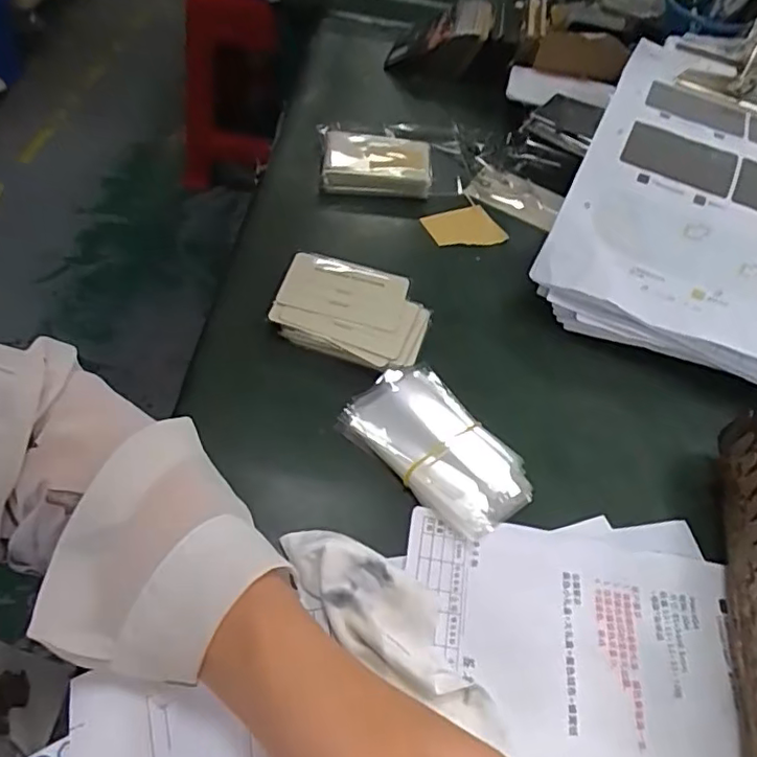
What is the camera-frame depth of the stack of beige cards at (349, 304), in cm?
43.5
